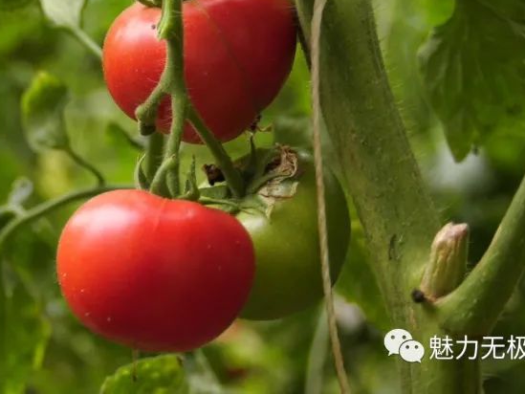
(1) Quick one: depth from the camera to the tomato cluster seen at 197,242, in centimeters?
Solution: Roughly 55.3 centimeters from the viewpoint.
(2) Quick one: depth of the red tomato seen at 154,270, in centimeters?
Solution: Roughly 55.5 centimeters from the viewpoint.
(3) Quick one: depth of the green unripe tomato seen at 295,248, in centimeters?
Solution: Roughly 59.2 centimeters from the viewpoint.
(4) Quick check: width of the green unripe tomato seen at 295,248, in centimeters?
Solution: It's about 5.7 centimeters across.
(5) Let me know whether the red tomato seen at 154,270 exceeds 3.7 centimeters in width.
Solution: Yes.
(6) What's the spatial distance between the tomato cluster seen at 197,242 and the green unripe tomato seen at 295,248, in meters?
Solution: It's about 0.055 meters.
